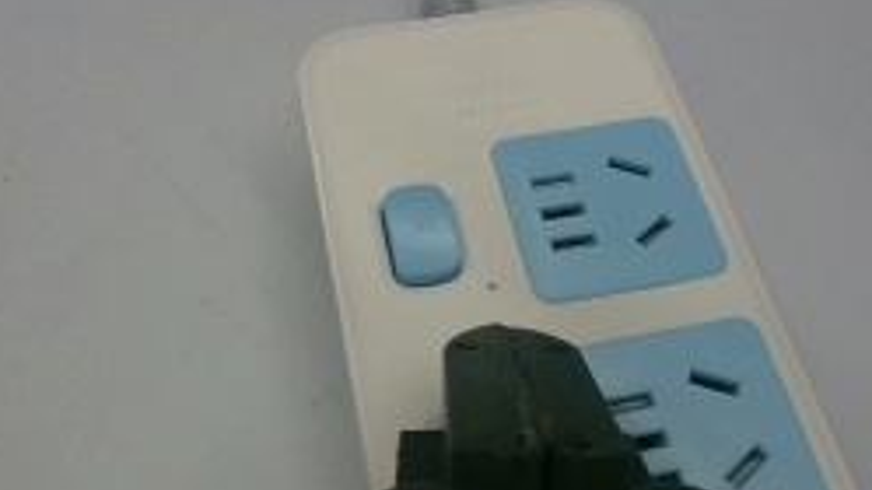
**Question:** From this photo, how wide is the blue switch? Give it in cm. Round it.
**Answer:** 1

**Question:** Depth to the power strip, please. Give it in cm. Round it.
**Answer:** 14

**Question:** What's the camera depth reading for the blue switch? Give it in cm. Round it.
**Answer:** 13

